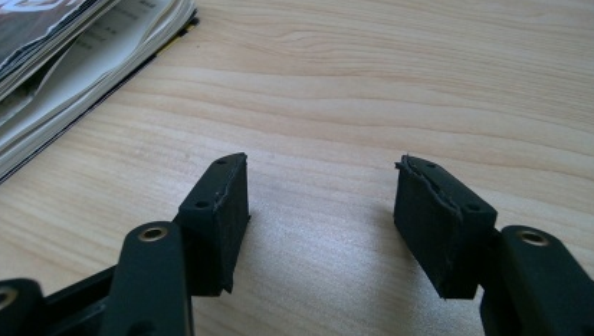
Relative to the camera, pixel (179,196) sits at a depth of 0.112 metres.
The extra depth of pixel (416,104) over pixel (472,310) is 0.050 metres.
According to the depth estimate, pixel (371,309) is 0.091 metres from the camera.
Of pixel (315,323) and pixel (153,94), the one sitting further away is pixel (153,94).
